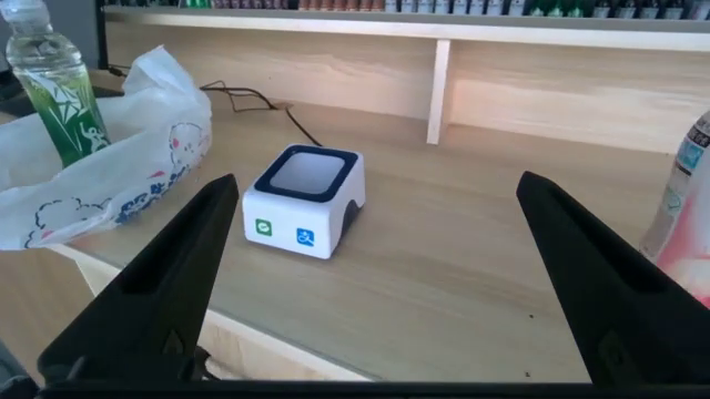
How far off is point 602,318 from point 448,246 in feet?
0.954

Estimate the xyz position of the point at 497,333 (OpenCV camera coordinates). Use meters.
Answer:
(0.112, 0.104, 0.280)

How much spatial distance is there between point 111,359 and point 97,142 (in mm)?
495

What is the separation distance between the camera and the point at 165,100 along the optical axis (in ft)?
1.708

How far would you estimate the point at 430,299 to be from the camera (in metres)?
0.309

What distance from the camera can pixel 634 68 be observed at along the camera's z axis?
483mm

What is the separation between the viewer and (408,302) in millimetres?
308

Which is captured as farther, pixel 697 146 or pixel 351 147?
pixel 351 147

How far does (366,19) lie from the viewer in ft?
1.747

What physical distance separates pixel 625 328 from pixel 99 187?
0.444 m

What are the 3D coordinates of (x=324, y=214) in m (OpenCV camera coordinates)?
(-0.025, 0.014, 0.324)

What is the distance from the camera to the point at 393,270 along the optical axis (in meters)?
0.339

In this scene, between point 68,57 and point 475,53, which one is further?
point 475,53

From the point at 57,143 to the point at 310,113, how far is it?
1.280 ft

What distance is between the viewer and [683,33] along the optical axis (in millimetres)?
389

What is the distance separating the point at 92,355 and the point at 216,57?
2.740ft

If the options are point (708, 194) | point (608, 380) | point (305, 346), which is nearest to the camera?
point (608, 380)

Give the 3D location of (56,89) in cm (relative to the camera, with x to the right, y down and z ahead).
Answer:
(-33.5, -12.4, 40.7)

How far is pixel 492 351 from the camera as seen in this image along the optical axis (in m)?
0.266

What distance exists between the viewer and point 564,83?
52.9 centimetres

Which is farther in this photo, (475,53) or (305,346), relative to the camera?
(475,53)

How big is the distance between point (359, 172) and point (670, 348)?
0.339 meters

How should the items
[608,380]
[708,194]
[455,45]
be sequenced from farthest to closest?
[455,45]
[708,194]
[608,380]
